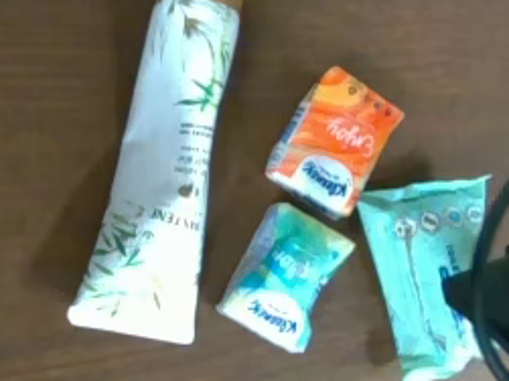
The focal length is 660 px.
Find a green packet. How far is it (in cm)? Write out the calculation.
Pixel: (420, 217)
Edges: (421, 183), (452, 375)
Apparent size = sqrt((452 - 421)^2 + (375 - 183)^2) = 194 px
Real size: about 11.6 cm
Depth = focal length * real size / apparent size = 660 * 11.6 / 194 = 39.5 cm
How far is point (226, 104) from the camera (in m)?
0.399
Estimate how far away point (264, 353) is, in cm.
39.6
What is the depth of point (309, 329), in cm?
36.9
